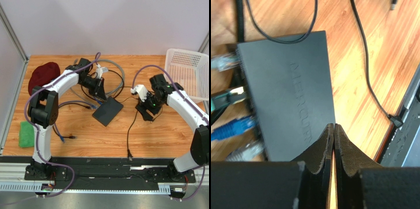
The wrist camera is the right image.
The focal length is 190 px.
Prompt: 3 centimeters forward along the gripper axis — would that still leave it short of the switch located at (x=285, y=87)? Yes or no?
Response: yes

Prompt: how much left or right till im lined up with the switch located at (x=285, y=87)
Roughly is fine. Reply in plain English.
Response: Relative to the jaws, the side-to-side position of the switch located at (x=285, y=87) is 5 centimeters to the left.

